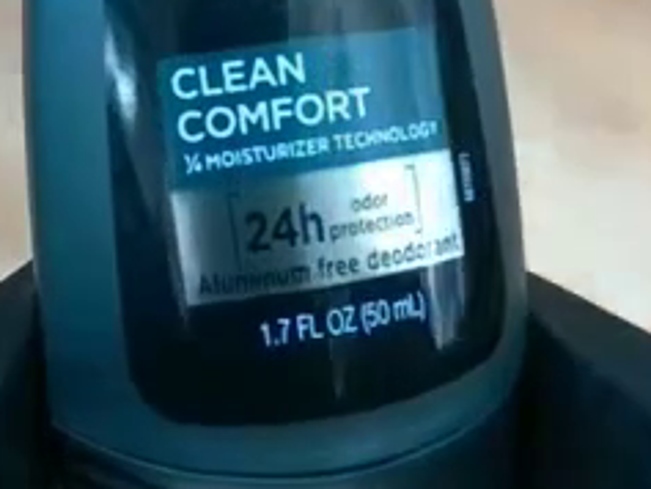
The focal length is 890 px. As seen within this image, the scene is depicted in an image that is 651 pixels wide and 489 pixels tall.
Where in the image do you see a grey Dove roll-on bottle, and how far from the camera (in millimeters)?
[270,70], 71 millimeters

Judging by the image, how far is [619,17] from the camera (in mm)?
222

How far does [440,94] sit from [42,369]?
0.141 feet

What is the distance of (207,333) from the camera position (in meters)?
0.072

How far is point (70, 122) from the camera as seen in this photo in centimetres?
7.3

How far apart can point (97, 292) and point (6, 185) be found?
0.511ft

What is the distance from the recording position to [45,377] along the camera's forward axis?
81 mm

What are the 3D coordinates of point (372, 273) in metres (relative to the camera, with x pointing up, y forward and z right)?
(-0.002, 0.074, 0.003)

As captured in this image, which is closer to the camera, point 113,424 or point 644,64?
point 113,424

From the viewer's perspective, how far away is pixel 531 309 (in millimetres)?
90

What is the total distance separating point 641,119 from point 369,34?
0.582 ft

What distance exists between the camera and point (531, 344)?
8.7 centimetres

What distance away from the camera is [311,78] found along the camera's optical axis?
7.2cm

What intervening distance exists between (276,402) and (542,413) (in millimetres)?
27

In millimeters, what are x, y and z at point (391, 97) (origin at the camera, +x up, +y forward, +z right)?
(12, 75, 5)

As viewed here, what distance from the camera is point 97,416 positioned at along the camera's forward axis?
0.075 meters

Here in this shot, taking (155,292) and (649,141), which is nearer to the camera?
(155,292)
